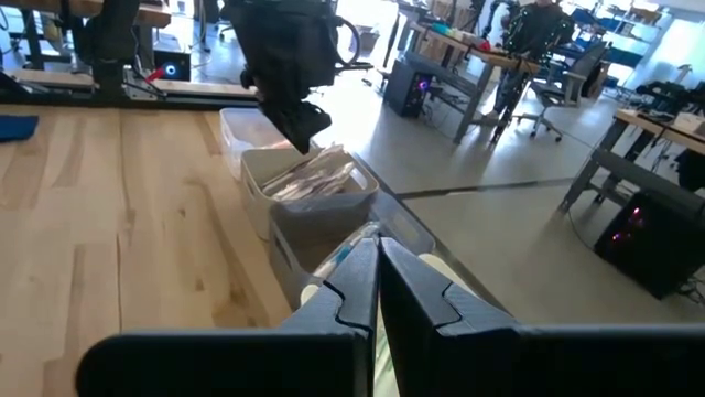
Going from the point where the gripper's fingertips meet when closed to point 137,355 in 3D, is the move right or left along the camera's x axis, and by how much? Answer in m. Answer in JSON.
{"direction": "left", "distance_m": 0.031}

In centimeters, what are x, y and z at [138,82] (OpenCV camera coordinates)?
(-47.4, -25.2, 79.4)

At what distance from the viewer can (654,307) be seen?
80.59 inches

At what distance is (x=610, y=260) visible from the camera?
2330mm

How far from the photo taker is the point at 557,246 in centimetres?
237.1

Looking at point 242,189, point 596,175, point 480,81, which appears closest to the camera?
point 242,189

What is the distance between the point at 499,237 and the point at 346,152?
195.0 cm

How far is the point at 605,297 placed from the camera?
2.019 m

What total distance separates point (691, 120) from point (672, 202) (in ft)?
2.132

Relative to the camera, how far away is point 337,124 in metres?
3.255

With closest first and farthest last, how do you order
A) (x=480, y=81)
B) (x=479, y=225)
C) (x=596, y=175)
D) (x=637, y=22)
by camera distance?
(x=479, y=225) → (x=596, y=175) → (x=480, y=81) → (x=637, y=22)

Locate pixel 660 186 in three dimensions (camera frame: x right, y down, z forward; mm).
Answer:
(1923, -49, 2191)

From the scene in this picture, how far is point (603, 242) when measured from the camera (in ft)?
7.783

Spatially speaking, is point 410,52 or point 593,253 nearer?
point 593,253

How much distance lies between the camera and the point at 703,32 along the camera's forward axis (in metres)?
4.427

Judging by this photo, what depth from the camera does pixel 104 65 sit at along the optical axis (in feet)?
2.323

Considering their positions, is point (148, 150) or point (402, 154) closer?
point (148, 150)

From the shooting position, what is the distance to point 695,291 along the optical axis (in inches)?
85.05

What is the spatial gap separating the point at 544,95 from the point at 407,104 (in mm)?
1856

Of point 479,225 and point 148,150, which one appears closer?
point 148,150

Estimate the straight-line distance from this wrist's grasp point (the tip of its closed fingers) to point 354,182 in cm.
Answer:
51.3

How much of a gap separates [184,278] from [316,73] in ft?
0.955

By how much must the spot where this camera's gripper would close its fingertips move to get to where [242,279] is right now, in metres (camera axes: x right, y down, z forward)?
(-0.146, 0.088, 0.343)

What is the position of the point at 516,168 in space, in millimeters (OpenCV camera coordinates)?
(1563, -252, 3359)

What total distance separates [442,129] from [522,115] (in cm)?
131.4

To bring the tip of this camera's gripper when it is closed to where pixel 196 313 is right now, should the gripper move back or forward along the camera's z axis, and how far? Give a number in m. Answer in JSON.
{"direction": "forward", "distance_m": 0.288}

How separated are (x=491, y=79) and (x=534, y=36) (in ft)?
1.725
